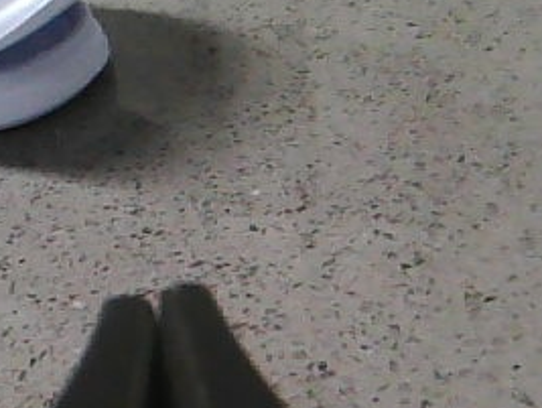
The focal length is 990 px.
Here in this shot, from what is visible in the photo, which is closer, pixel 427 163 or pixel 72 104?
pixel 427 163

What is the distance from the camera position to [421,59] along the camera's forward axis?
1.143ft

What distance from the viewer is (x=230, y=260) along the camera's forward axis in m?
0.282

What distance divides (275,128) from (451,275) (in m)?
0.084

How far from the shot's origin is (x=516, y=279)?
26.8cm

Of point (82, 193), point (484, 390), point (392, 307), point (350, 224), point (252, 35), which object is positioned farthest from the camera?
point (252, 35)

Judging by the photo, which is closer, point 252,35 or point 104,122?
point 104,122

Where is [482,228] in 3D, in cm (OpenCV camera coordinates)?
(5.7, 0.6, 28.3)

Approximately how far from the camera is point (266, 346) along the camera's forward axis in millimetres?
259

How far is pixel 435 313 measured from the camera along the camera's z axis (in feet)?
0.859

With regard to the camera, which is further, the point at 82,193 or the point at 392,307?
the point at 82,193

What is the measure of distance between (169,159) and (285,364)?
93 millimetres

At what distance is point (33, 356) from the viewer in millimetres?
262

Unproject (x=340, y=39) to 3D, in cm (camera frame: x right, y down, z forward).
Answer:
(2.5, -6.0, 36.3)

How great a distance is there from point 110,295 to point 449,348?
3.58 inches

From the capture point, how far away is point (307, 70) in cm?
35.1

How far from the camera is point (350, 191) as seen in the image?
0.300 m

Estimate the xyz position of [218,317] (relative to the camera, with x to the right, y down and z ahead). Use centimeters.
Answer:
(-0.6, 1.2, 10.7)

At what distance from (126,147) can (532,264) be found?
132 mm

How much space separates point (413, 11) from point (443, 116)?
0.222ft

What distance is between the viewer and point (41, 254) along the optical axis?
11.49 inches

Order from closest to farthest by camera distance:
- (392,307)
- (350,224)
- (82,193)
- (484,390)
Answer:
(484,390), (392,307), (350,224), (82,193)

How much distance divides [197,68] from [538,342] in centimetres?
16.2
